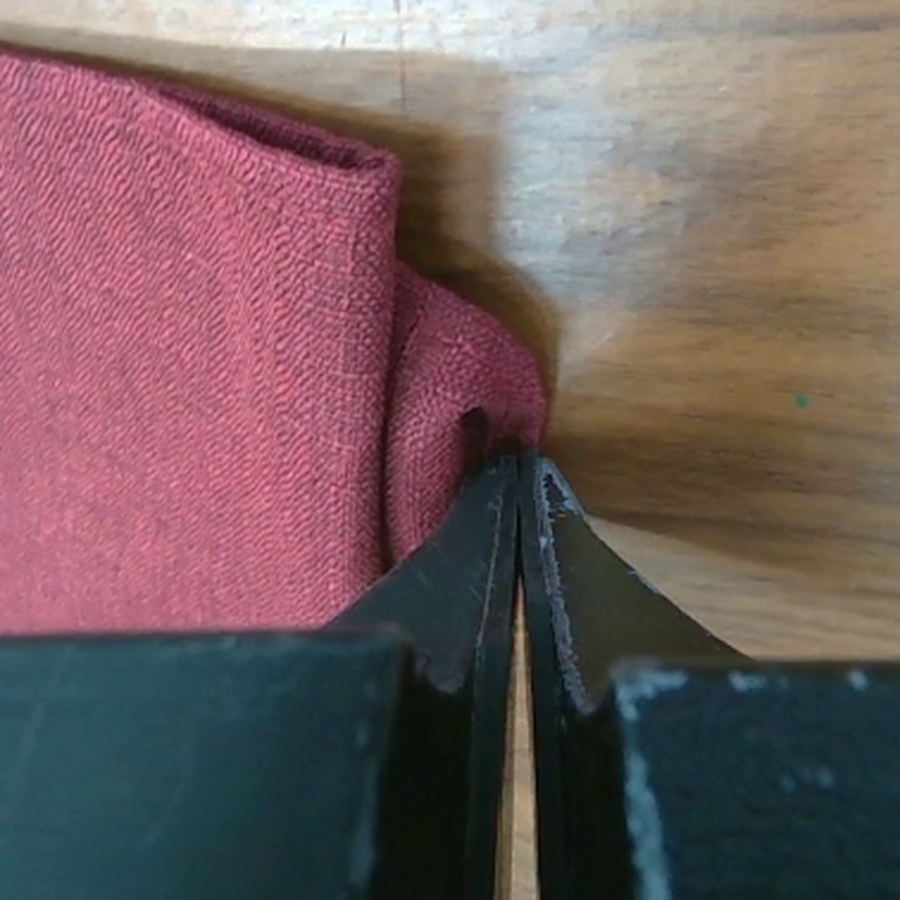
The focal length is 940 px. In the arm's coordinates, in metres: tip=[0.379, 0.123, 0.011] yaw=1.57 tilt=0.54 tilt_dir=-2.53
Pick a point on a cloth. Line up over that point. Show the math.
Cloth: pixel (101, 363)
Going straight down, the gripper lands at: (523, 475)
Gap right in the image ≈ -0.080 m
Gap up in the image ≈ 0.008 m
Image right, in the arm's axes = (cos(yaw), sin(yaw)) = (cos(1.57), sin(1.57)) = (0.001, 1.000)
Image up, in the arm's axes = (-sin(yaw), cos(yaw)) = (-1.000, 0.001)
Move = gap right * image right + gap up * image up = -0.080 * (0.001, 1.000) + 0.008 * (-1.000, 0.001) = (-0.008, -0.080) m
Target = tip + move = (0.379, 0.123) + (-0.008, -0.080) = (0.371, 0.043) m
Distance to move = sqrt((-0.008)^2 + (-0.080)^2) = 0.080 m
Lined up before the move (within 0.02 m)? 0.080 >= 0.02, so no
